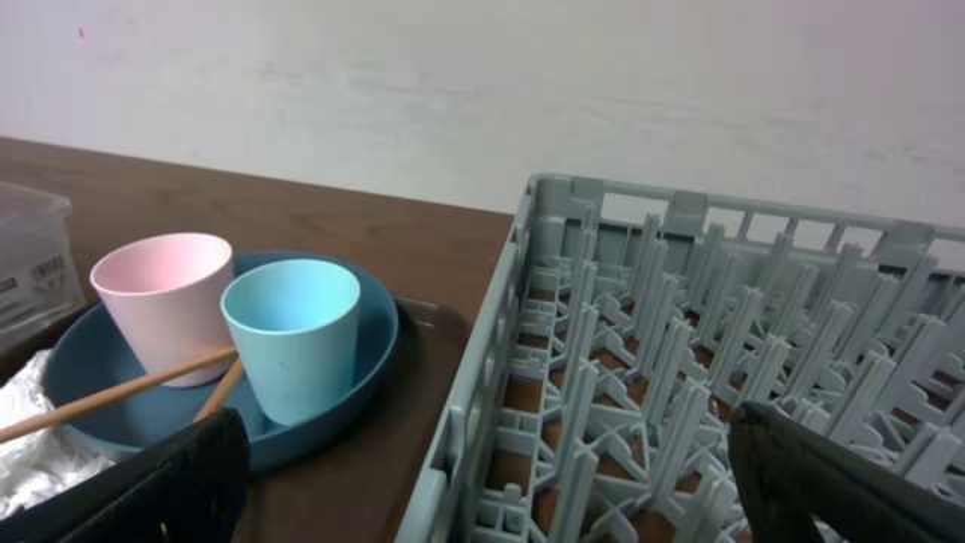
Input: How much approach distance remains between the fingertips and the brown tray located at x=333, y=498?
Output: 11.9 cm
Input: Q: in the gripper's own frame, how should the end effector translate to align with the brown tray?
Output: 8.0 cm left; 15.4 cm down
